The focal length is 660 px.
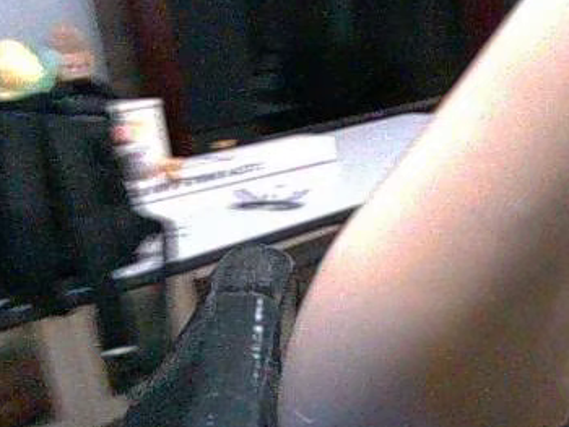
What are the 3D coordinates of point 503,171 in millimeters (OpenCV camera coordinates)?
(20, -4, 59)

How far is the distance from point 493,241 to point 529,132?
0.010m

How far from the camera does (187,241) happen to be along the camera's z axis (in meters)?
1.040

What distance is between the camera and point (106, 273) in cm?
79.5

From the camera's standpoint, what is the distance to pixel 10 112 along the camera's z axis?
78.3cm

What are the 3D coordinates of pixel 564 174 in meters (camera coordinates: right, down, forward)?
(0.024, -0.003, 0.056)

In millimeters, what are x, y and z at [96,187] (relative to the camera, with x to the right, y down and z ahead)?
(-231, -32, 809)

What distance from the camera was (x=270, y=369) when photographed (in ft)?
0.216

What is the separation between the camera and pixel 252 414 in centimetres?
6.0

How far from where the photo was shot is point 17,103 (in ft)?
2.605

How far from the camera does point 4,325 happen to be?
79.5 centimetres

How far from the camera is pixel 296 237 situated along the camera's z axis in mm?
1001

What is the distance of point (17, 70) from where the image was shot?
797 millimetres
